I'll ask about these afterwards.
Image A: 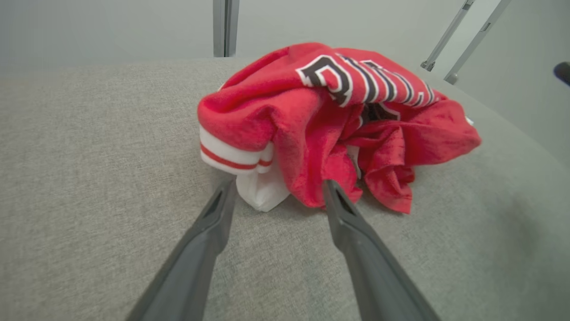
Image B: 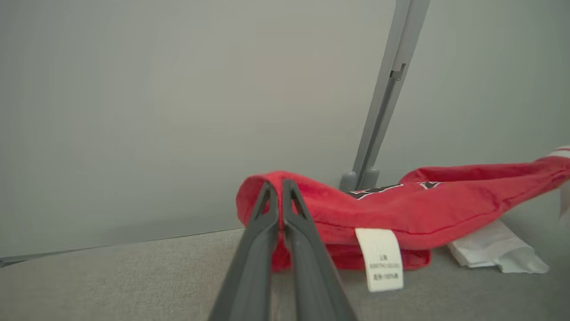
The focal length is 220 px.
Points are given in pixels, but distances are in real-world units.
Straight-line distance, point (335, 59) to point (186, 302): four hundred six millimetres.
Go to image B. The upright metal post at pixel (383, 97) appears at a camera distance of four hundred sixty-eight millimetres.
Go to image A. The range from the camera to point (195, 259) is sixty-five millimetres.
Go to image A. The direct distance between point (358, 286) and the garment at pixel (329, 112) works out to eighty-four millimetres.
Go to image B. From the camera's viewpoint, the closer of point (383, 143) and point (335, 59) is point (335, 59).
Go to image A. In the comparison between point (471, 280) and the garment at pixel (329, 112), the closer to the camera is the garment at pixel (329, 112).
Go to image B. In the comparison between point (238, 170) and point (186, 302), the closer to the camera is point (186, 302).
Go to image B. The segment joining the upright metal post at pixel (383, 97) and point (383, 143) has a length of one hundred twenty-four millimetres.
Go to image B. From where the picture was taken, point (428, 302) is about two hundred four millimetres away.
